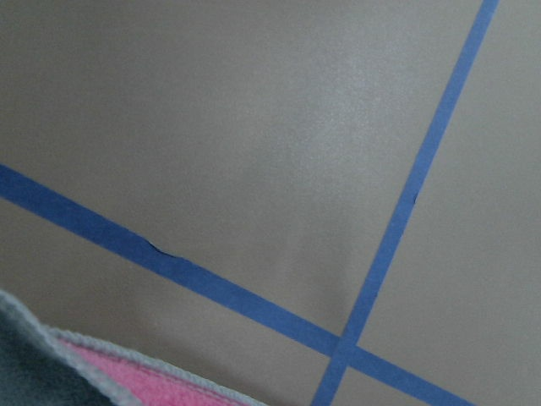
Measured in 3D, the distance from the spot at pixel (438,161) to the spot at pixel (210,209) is 124 millimeters.
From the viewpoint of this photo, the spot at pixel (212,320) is 162 millimeters away.
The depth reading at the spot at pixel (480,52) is 220 millimeters.
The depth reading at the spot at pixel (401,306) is 196 millimeters.
